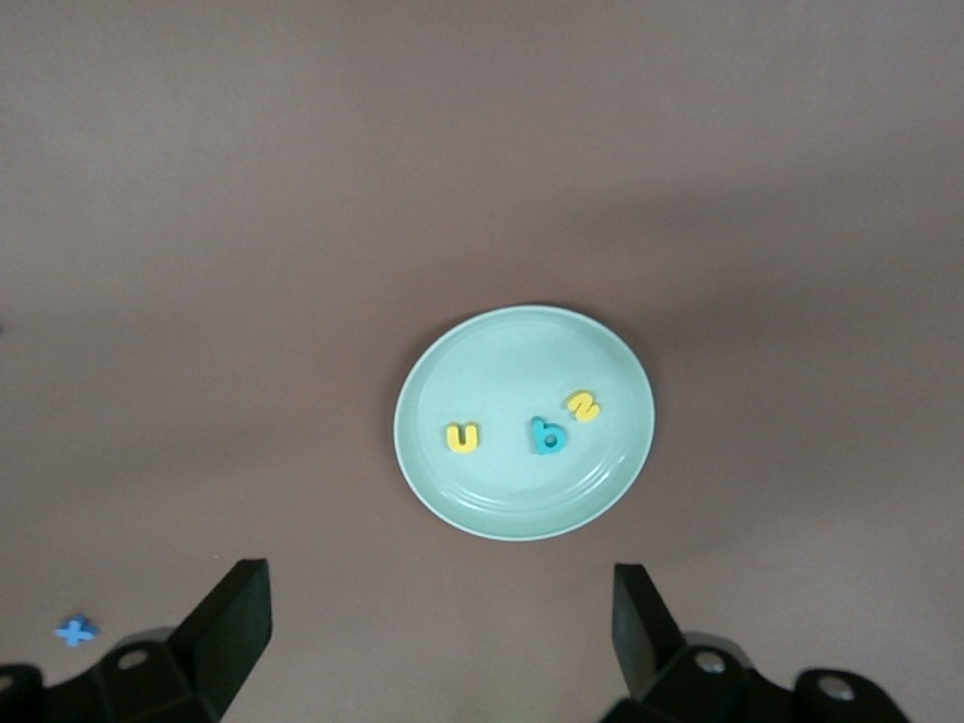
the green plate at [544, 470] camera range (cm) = 47.7
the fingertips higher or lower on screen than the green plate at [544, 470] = lower
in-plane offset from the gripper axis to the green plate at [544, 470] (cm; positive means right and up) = [+6.2, -6.4]
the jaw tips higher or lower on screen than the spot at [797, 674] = higher
